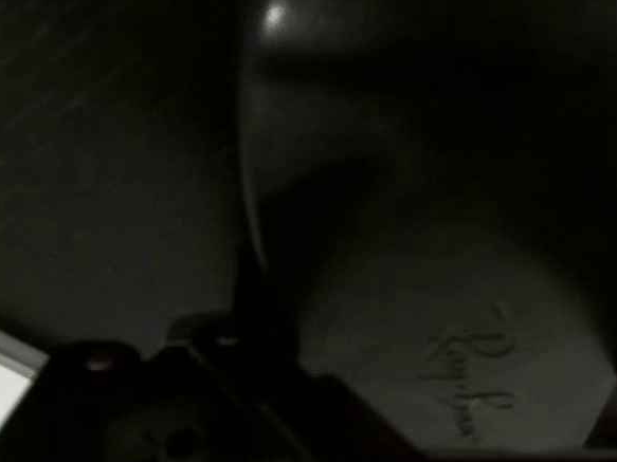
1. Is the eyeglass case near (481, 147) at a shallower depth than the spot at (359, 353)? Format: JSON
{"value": true}
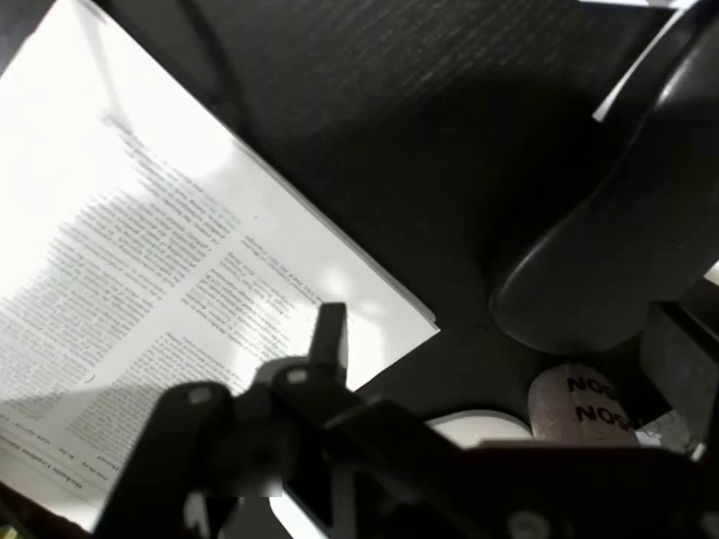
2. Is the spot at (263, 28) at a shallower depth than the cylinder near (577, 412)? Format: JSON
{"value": true}
